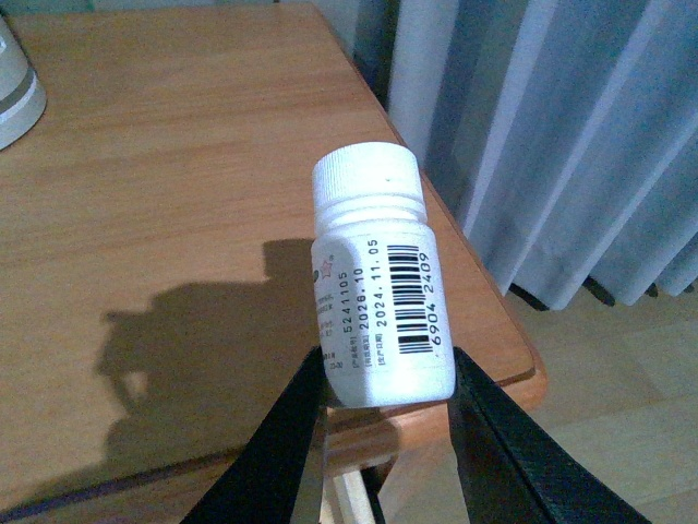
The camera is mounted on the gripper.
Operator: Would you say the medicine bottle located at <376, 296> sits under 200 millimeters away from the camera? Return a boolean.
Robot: true
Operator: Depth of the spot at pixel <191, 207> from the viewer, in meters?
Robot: 0.218 meters from the camera.
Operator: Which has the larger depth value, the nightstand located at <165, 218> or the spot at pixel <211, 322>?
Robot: It's the nightstand located at <165, 218>.
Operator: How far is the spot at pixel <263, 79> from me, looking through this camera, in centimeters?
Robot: Roughly 31.4 centimeters.
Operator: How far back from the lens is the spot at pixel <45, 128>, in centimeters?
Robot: Roughly 25.7 centimeters.
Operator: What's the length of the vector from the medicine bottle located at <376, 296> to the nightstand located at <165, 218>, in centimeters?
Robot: About 16.1 centimeters.
